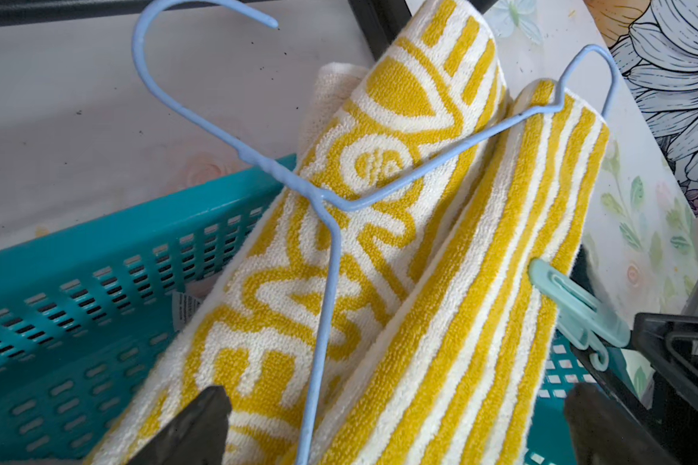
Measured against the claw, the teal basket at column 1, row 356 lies left.
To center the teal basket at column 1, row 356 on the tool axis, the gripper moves 6.9 inches to the left and 2.1 inches down.
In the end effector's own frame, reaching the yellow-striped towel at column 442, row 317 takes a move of 0.6 inches to the right, 1.0 inches down and 2.2 inches forward.
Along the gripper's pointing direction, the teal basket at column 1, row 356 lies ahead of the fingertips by 2.4 inches.
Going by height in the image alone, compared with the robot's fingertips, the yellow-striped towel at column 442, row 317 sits higher.
